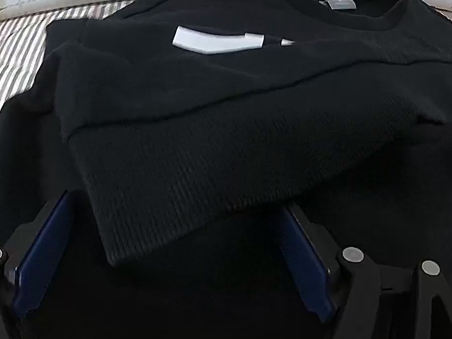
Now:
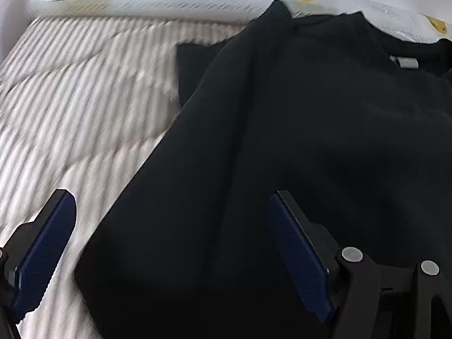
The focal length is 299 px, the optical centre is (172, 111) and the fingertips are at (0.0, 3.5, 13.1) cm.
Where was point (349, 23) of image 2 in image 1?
out of view
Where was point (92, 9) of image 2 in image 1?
out of view
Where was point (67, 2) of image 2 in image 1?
out of view
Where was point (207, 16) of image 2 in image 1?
out of view
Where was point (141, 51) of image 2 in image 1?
[34, 46]
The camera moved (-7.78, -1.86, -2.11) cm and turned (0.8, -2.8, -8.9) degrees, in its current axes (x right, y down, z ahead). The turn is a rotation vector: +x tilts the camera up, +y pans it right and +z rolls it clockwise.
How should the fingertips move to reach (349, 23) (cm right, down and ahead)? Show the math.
Same point in image 1: out of view, so can't triangulate
Depth ~ 25.7 cm
Right of the camera ~ 18.1 cm
Down from the camera ~ -9.0 cm
Offset = (right, down, depth) - fingertips = (18.1, -9.0, 25.7) - (0.0, 3.5, 13.1) = (18.1, -12.5, 12.6) cm
Is that point where the fingertips would close? no
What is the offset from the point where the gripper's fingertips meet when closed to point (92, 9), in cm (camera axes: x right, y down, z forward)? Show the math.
Same point in image 1: out of view, so can't triangulate
Depth ~ 29.5 cm
Right of the camera ~ -8.5 cm
Down from the camera ~ -10.7 cm
Offset = (right, down, depth) - fingertips = (-8.5, -10.7, 29.5) - (0.0, 3.5, 13.1) = (-8.5, -14.2, 16.4) cm
Is that point where the fingertips would close? no
